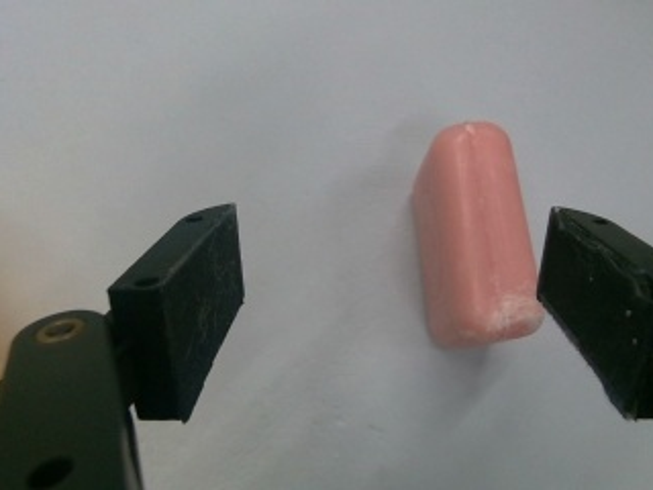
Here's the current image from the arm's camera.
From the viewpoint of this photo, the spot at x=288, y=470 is 17.1 cm away.
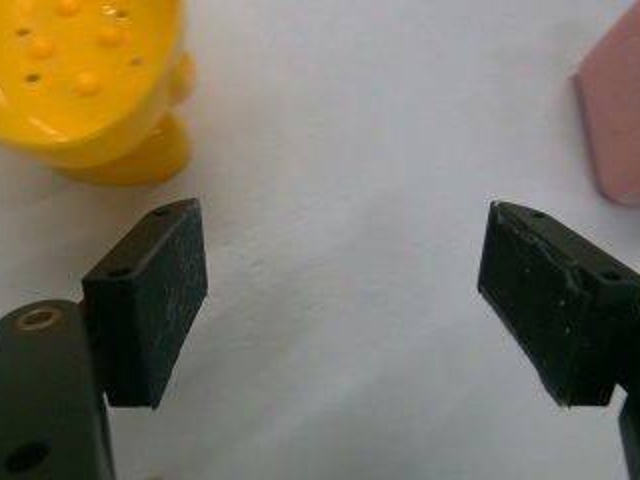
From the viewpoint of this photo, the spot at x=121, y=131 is 10.2 cm away.
